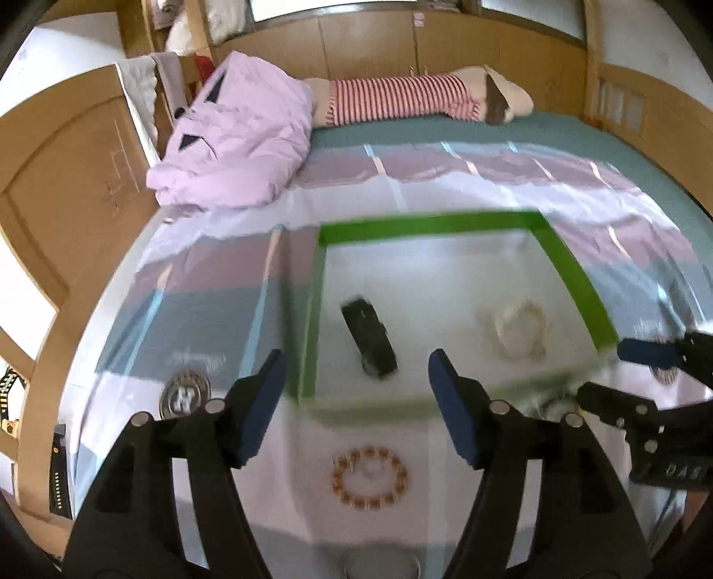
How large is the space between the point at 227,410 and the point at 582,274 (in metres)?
0.306

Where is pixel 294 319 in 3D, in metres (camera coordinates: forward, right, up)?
(0.310, -0.072, -0.041)

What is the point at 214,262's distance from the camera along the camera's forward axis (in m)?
0.401

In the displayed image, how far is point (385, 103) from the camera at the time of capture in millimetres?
792

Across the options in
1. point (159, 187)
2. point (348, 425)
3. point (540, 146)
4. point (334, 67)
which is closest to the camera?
point (348, 425)

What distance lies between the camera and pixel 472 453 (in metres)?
0.061

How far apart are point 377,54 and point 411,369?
3.861 ft

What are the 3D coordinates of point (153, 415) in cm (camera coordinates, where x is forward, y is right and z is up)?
(23.1, -24.1, -15.7)

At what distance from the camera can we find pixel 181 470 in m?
0.189

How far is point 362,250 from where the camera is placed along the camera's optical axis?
0.332m

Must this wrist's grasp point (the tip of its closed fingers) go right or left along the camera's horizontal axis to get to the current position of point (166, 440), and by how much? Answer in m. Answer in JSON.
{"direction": "left", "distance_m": 0.057}

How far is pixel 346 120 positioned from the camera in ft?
2.679

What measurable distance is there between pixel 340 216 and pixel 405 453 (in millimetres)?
357

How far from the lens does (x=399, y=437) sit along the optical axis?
20.9 cm

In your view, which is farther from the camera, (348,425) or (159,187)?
(159,187)

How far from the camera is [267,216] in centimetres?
47.2

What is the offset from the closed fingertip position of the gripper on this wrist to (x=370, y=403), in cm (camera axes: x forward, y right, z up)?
(3.8, 0.9, -4.4)

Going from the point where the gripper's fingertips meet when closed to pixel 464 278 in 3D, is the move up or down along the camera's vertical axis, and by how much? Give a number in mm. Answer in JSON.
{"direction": "up", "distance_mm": 42}

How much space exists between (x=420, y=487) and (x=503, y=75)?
4.863 ft

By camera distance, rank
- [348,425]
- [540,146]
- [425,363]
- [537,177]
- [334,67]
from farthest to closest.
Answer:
1. [334,67]
2. [540,146]
3. [537,177]
4. [425,363]
5. [348,425]

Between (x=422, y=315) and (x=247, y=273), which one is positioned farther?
(x=247, y=273)

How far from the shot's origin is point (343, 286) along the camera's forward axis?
33.1 centimetres

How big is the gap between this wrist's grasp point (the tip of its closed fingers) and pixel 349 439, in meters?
0.130

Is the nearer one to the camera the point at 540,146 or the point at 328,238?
the point at 328,238

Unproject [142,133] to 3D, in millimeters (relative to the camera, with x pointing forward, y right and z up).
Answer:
(442, -525, 370)

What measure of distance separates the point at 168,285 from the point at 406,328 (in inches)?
14.69

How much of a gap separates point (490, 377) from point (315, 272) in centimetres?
19.7
